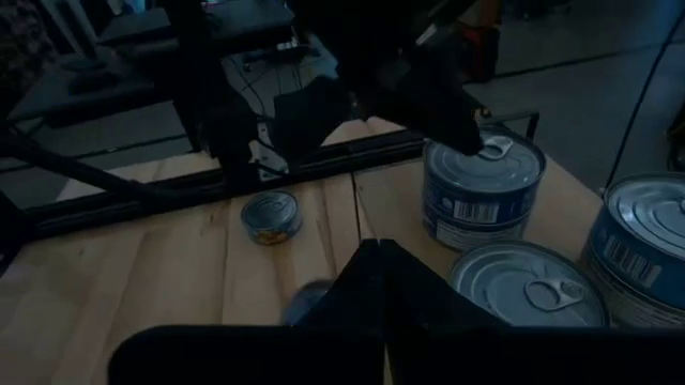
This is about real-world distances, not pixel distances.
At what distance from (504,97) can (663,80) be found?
1.060 meters

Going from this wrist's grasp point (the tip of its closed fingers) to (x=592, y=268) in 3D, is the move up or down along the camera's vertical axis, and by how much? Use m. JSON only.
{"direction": "down", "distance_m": 0.029}

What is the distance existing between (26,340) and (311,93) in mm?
495

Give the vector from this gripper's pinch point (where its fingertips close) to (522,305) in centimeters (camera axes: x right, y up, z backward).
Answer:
(9.1, -4.5, -8.7)

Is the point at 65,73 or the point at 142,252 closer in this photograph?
the point at 142,252

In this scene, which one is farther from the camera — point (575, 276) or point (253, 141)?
point (253, 141)

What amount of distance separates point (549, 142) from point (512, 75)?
0.891 meters

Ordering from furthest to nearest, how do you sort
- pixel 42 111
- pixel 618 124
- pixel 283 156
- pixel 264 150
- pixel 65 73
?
pixel 618 124
pixel 65 73
pixel 42 111
pixel 264 150
pixel 283 156

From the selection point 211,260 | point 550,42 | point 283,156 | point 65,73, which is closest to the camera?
point 283,156

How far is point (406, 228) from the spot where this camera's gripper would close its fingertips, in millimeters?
395

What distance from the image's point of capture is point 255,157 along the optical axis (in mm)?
610

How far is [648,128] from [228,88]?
7.893 ft

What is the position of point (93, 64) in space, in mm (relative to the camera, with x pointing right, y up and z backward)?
(-755, 389, -1032)

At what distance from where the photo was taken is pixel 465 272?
217 mm

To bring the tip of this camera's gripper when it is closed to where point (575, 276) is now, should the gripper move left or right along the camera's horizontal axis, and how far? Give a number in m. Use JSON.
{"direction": "right", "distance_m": 0.128}

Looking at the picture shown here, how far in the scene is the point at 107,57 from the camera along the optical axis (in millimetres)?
1088

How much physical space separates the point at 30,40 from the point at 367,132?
3759 mm

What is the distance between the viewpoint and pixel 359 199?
0.555 m

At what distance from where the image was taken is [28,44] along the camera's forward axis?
2.952m

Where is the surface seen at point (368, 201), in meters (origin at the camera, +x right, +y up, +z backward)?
(0.038, -0.012, -0.548)

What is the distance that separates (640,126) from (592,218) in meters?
2.097

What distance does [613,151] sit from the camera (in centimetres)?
183.7

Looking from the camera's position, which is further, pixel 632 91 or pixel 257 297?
pixel 632 91

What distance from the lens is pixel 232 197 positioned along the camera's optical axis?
1.951 feet

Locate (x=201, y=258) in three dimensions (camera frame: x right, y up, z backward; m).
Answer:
(-0.203, -0.092, -0.492)

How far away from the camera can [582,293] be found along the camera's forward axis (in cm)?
19.7

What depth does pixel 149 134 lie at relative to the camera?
8.410ft
